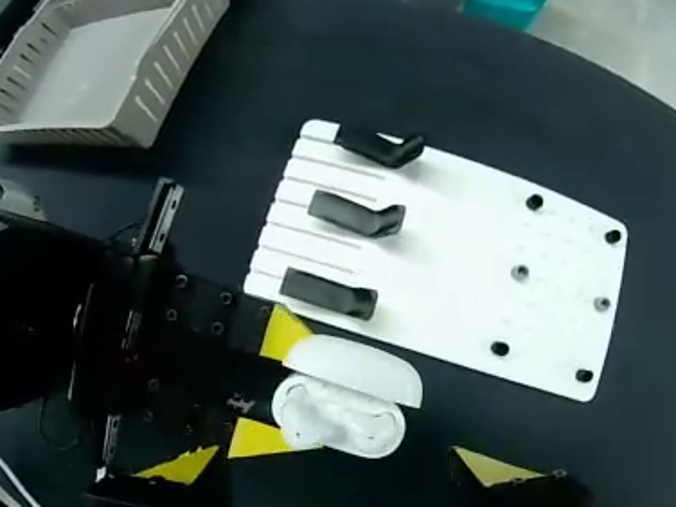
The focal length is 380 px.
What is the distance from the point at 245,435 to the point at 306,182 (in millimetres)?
214

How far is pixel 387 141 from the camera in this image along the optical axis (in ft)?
0.92

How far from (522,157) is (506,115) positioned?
43mm

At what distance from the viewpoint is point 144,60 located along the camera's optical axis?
274 mm

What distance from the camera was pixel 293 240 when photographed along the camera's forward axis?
294mm

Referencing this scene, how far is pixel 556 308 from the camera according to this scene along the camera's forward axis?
0.855 ft

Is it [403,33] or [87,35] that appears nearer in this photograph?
[403,33]

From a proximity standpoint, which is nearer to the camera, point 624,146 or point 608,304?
point 608,304

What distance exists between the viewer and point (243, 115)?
334mm

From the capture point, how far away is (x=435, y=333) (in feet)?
0.88

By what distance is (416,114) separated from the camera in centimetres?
31.5

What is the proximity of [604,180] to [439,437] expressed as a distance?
0.27m

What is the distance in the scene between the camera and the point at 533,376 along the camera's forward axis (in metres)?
0.25

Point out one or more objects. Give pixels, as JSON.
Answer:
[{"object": "case", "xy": [342, 392]}]

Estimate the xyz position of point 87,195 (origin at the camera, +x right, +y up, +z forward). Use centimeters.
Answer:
(-26.7, 7.3, 34.1)

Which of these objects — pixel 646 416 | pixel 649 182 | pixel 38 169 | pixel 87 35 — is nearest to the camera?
pixel 646 416

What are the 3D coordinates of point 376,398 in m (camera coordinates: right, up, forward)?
(0.013, -0.049, 0.121)

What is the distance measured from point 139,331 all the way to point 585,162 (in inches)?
14.35
